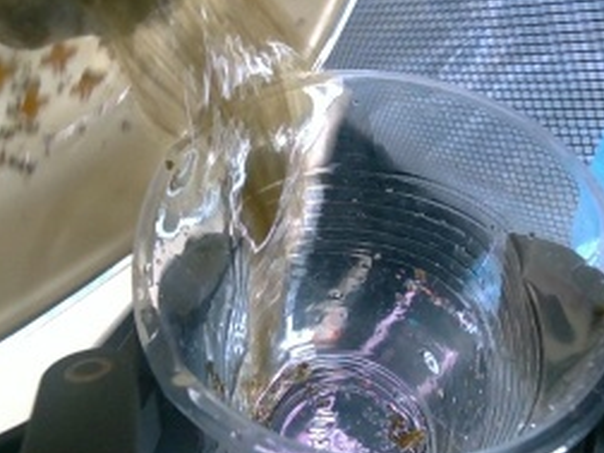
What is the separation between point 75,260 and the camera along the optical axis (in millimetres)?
113

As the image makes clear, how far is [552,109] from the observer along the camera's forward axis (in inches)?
7.62

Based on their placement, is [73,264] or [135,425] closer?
[135,425]

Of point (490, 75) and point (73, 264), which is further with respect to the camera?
point (490, 75)

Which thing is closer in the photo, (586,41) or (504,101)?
(586,41)

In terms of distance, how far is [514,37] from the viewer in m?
0.195

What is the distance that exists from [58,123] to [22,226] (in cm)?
2.2

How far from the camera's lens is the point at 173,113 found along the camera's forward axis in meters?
0.106

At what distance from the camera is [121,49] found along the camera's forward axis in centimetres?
11.2

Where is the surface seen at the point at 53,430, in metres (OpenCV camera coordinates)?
(-0.027, 0.022, 0.058)

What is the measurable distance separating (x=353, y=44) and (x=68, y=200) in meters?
0.167

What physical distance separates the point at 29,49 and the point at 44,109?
0.014 m

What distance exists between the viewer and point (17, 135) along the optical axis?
0.339 feet

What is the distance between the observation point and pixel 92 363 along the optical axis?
0.232ft

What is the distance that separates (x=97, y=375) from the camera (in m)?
0.068

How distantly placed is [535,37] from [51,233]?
175mm

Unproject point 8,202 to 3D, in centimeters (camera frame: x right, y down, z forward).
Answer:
(-5.8, -0.5, 10.6)

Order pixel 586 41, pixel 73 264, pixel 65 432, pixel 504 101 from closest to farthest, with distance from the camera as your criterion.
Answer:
1. pixel 65 432
2. pixel 73 264
3. pixel 586 41
4. pixel 504 101

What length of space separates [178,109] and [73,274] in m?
0.042

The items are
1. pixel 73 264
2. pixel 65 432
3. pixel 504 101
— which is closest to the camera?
pixel 65 432

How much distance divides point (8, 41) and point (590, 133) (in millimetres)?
183

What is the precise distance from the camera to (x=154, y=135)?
11.5cm

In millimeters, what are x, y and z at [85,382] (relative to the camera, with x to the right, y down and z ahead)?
(-27, 20, 66)
